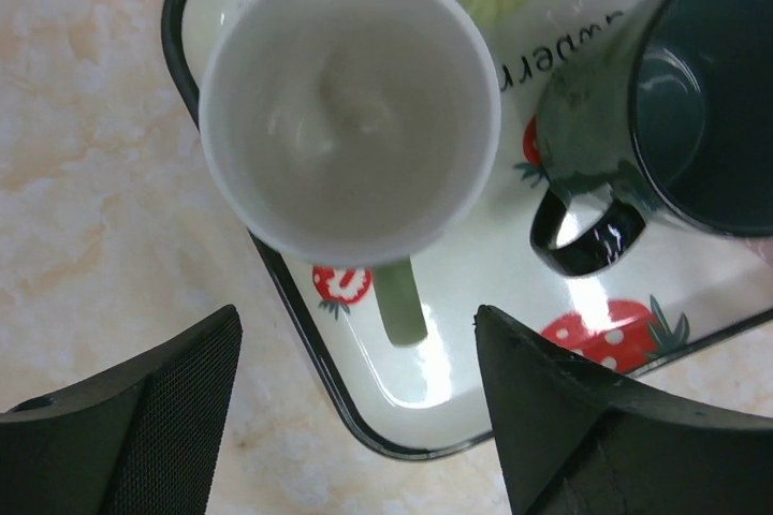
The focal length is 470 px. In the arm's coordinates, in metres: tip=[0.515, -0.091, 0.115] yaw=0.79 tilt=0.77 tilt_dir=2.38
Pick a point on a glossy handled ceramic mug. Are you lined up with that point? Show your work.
Glossy handled ceramic mug: pixel (670, 113)
Where the gripper would land if it went straight down: (359, 278)
Gap right in the picture ≈ 0.147 m
Gap up in the picture ≈ 0.081 m
Picture right, in the arm's axes = (cos(yaw), sin(yaw)) = (cos(0.79), sin(0.79)) = (0.704, 0.710)
Picture up, in the arm's axes = (-sin(yaw), cos(yaw)) = (-0.710, 0.704)
Move = gap right × picture right + gap up × picture up = 0.147 × (0.704, 0.710) + 0.081 × (-0.710, 0.704) = (0.046, 0.161) m
Goal = tip + move = (0.515, -0.091) + (0.046, 0.161) = (0.561, 0.070) m
Distance to move = √(0.046² + 0.161²) = 0.167 m
Lined up (within 0.02 m)? 0.167 ≥ 0.02, so no
